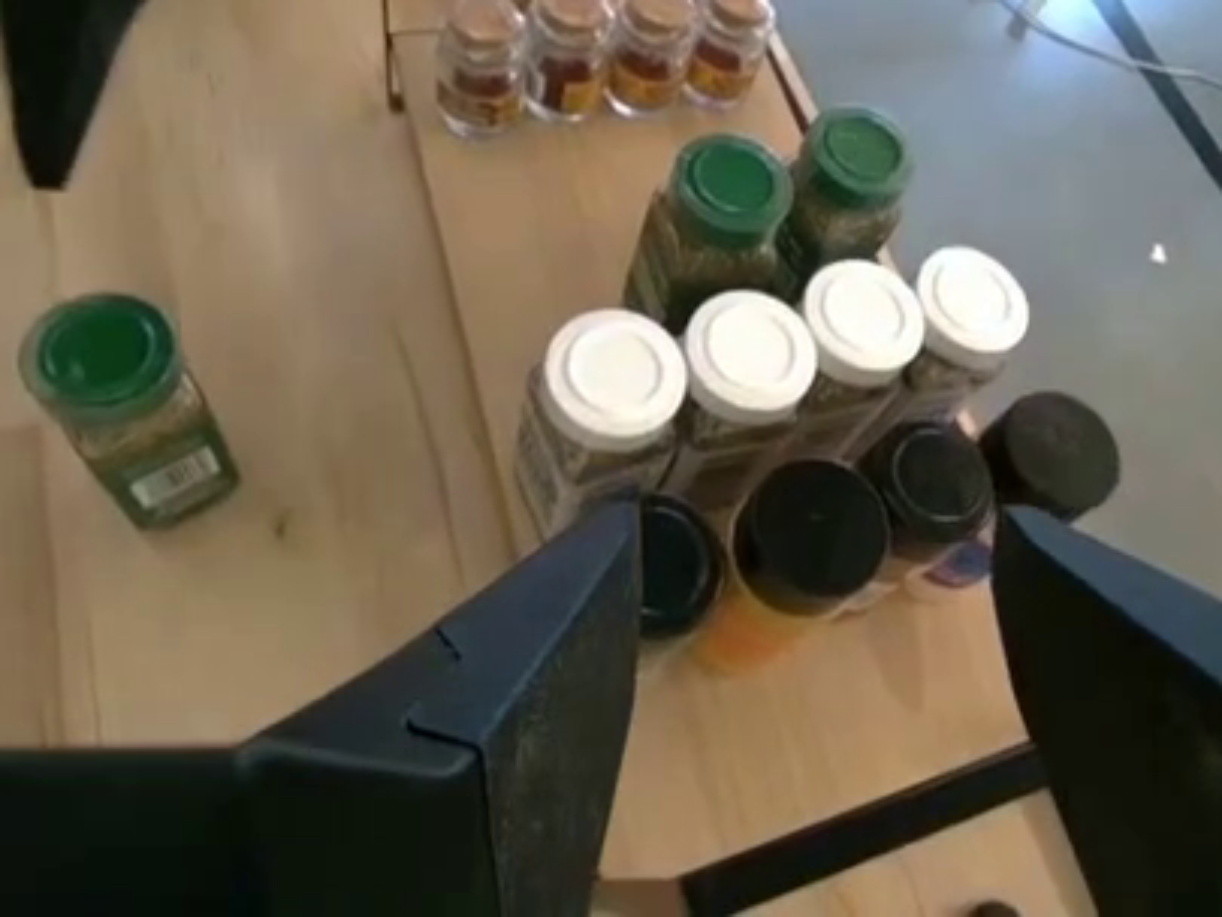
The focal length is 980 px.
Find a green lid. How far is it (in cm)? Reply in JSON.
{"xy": [728, 176], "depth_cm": 35.1}
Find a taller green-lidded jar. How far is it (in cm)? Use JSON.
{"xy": [104, 372], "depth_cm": 30.7}
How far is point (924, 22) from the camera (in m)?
1.959
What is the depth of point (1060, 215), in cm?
178.6
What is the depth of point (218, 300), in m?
0.442
